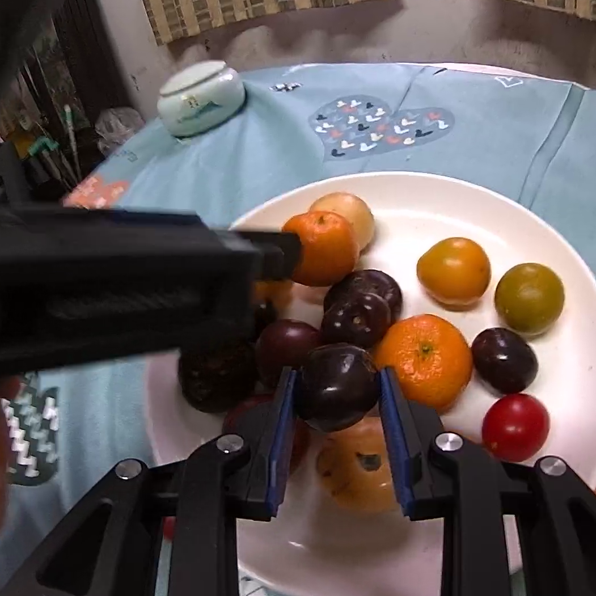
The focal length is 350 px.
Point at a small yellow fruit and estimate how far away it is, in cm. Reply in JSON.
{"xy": [350, 206], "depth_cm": 21.7}
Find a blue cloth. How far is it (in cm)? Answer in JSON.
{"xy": [510, 129], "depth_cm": 31.3}
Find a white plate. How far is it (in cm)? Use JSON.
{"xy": [321, 554], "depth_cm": 12.1}
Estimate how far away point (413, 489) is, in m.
0.07
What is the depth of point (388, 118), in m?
0.36
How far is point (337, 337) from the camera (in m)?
0.15
